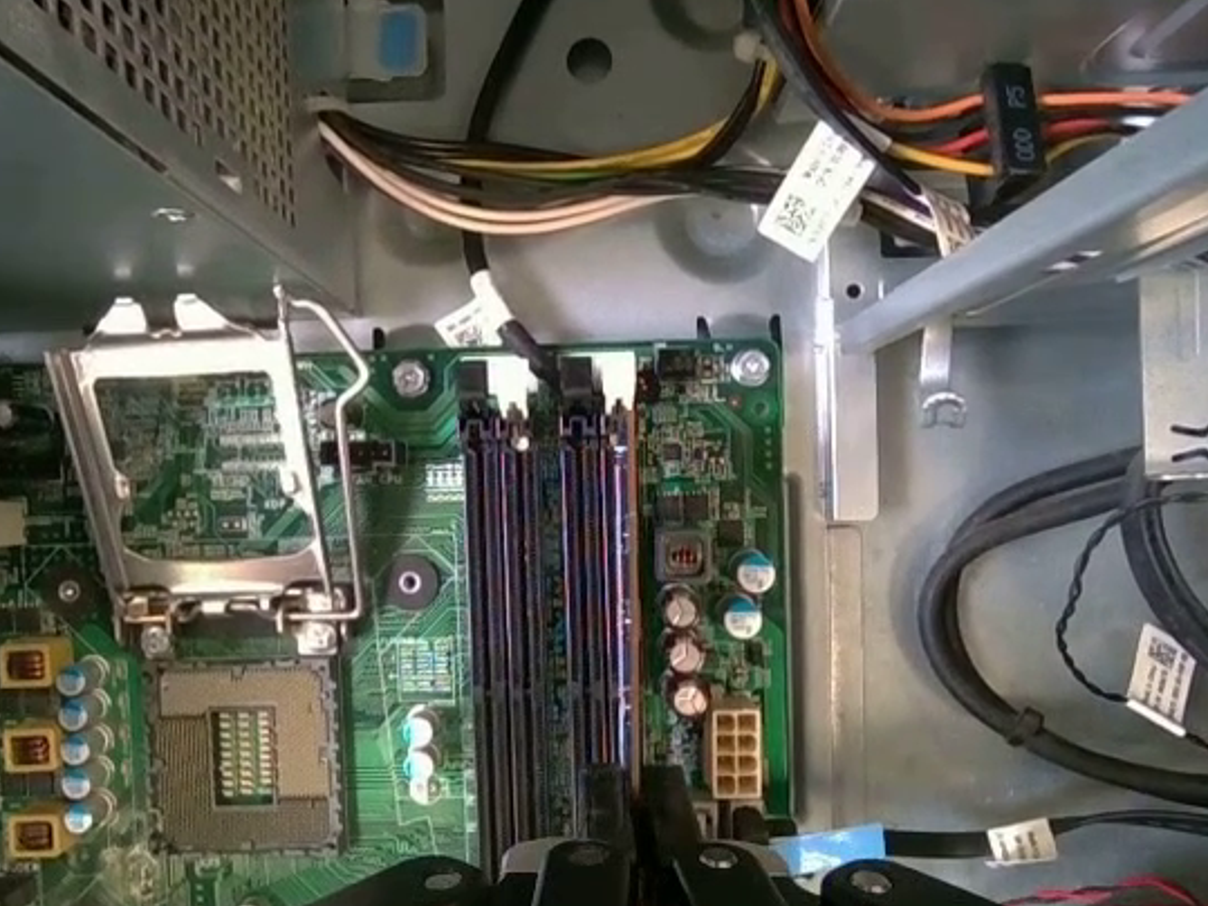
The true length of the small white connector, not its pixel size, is 2.1 centimetres.
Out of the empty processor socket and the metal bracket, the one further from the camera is the empty processor socket.
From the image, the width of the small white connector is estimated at 1.2 centimetres.
